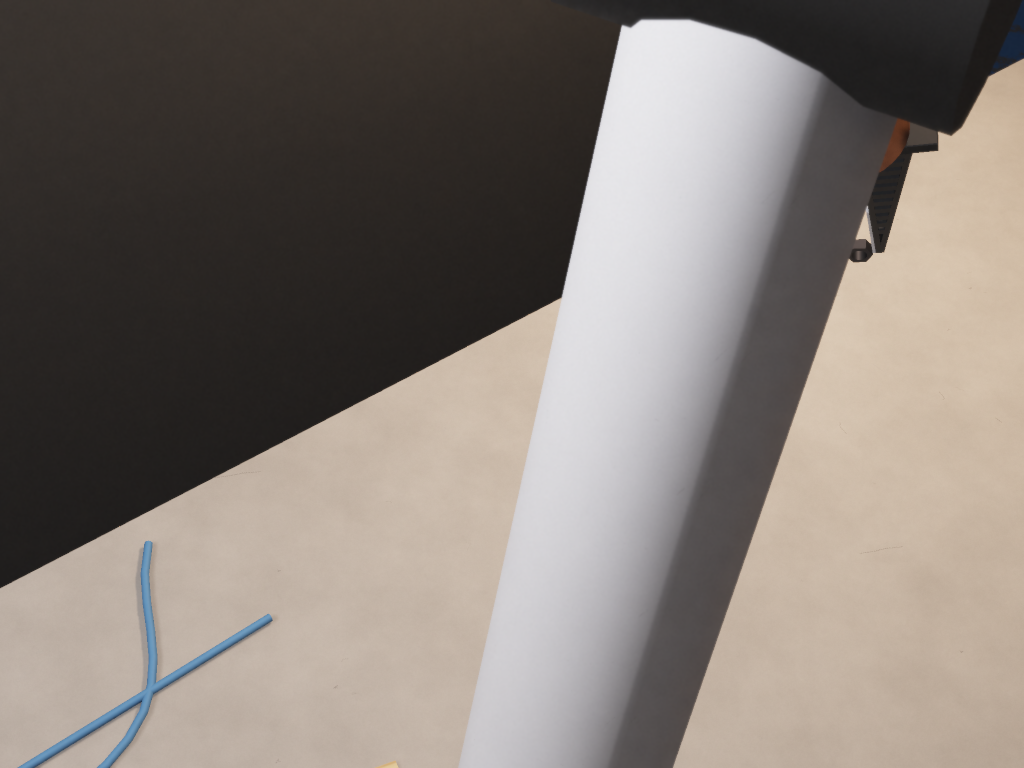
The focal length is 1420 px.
**Question:** Please give distance of the surface at (x=515, y=437) from the nut at (x=861, y=251). No need to be exact.
**Answer:** 32 cm

**Question:** Farther one, the nut at (x=861, y=251) or the surface at (x=4, y=535)?
**Answer:** the surface at (x=4, y=535)

**Question:** Compute the depth of the surface at (x=882, y=699) in camera coordinates. No need to be exact.
**Answer:** 89 cm

